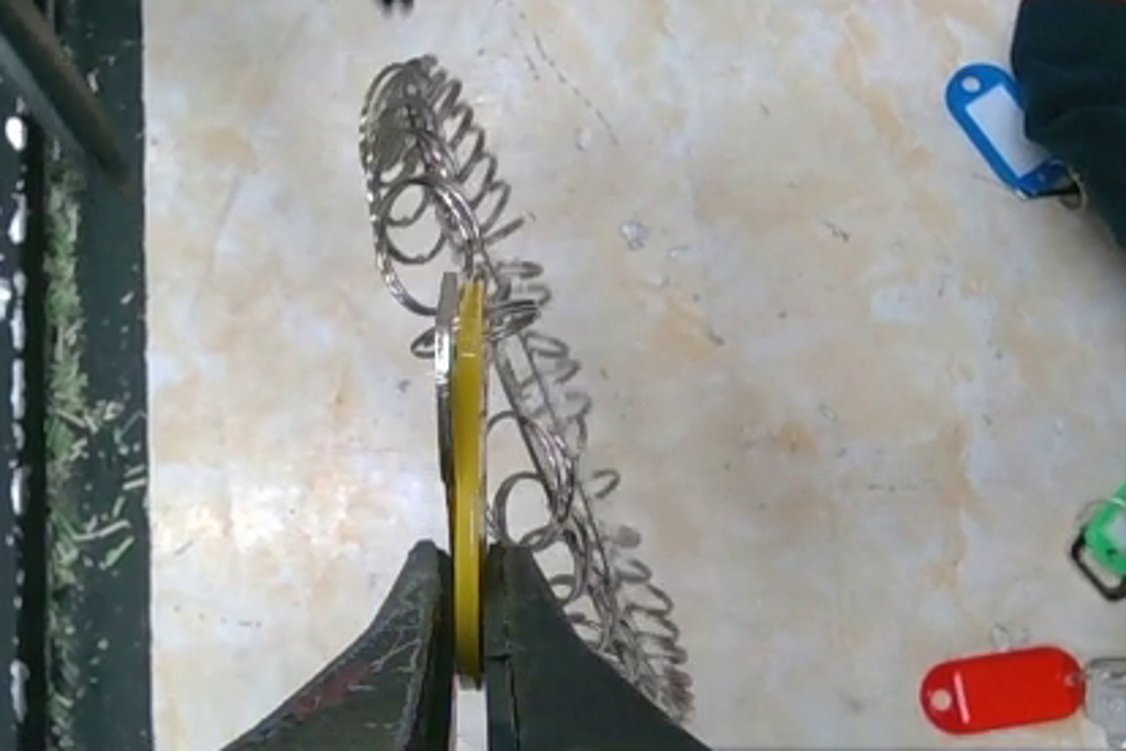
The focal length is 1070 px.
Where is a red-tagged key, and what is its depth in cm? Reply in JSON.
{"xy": [1021, 687], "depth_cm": 31.8}
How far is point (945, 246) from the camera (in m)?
0.345
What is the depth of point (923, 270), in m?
0.344
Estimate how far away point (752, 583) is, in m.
0.330
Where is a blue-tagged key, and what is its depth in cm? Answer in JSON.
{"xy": [985, 107], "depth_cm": 35.0}
